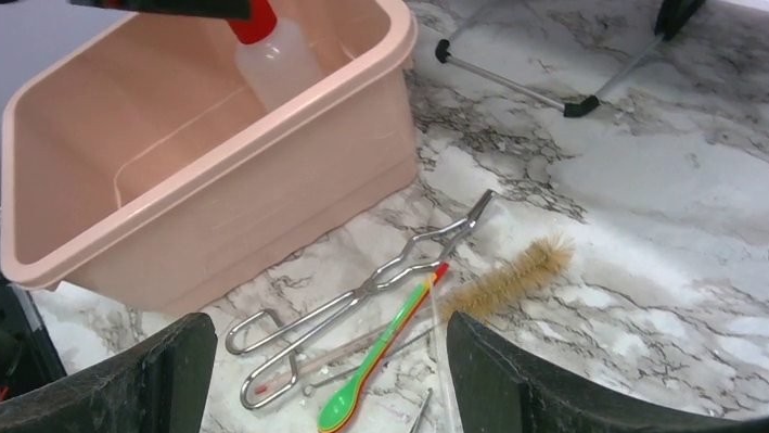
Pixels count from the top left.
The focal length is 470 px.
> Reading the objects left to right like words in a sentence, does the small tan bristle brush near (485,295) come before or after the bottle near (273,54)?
After.
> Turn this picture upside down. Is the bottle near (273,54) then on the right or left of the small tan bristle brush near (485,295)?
Right.
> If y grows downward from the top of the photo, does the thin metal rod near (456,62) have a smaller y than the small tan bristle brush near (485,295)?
Yes.
